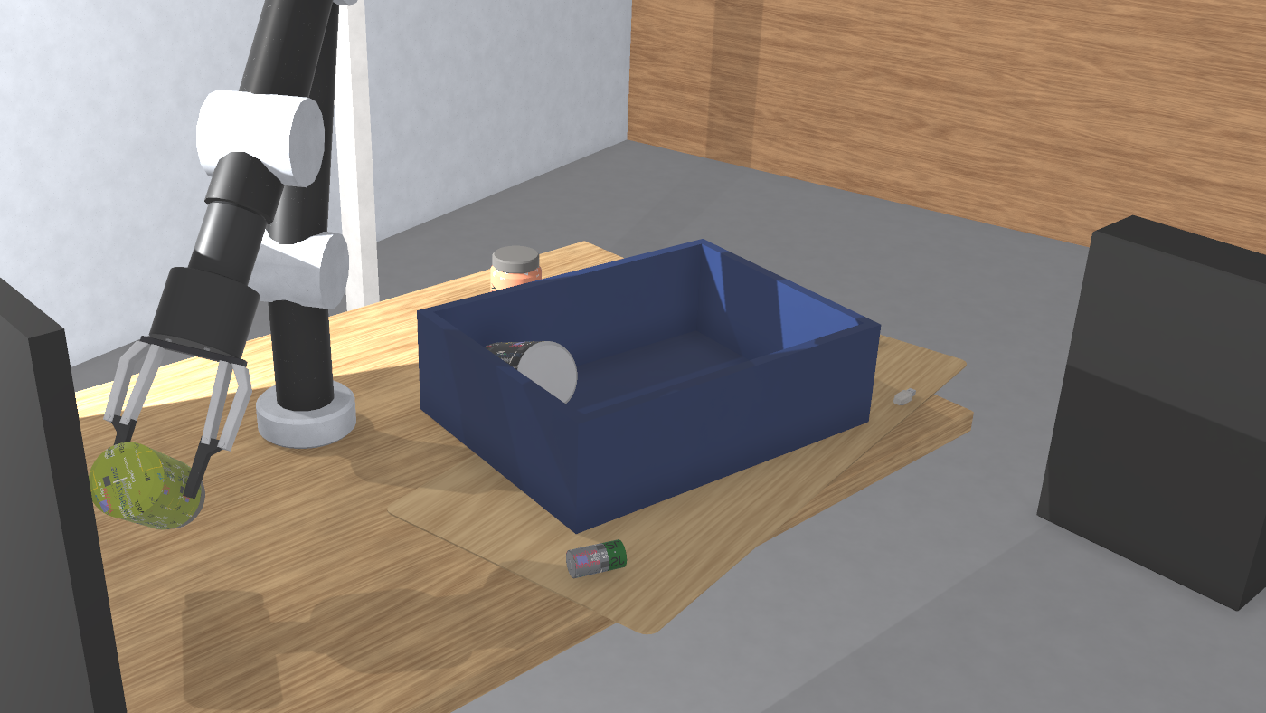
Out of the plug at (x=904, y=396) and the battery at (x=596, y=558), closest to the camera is the battery.
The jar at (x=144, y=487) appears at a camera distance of 1.08 metres.
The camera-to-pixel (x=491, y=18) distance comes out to 4.60 metres.
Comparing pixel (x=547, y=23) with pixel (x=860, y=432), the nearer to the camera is pixel (x=860, y=432).
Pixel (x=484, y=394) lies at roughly 1.37 metres from the camera.
